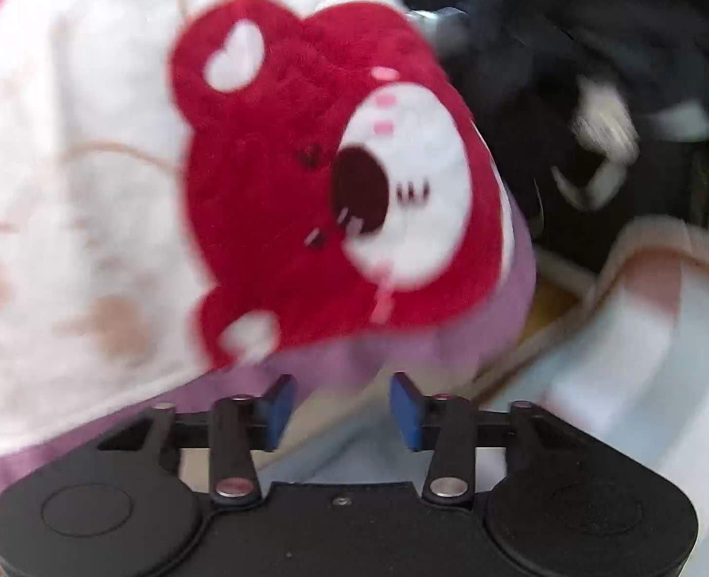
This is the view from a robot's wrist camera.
1. How far is the surface at (241,548) to the pale striped blanket near (647,352)? No need to be exact.
about 12 in
2. Estimate depth: the surface at (183,318). No need to be exact.
about 5 in
3. Estimate the camera's range to the surface at (112,196). No need to be exact.
about 4 in
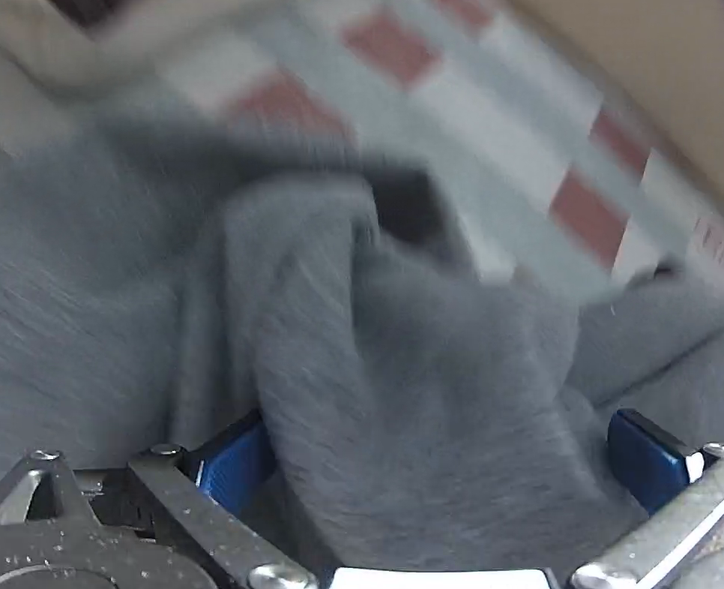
4. How far is the checked mat near (505,124) to the surface at (288,586)? No need to be exact.
about 16 in
5. Estimate depth: the checked mat near (505,124). No need to be exact.
about 16 in
6. Estimate the camera's range to the surface at (596,145). No need to be exact.
about 18 in
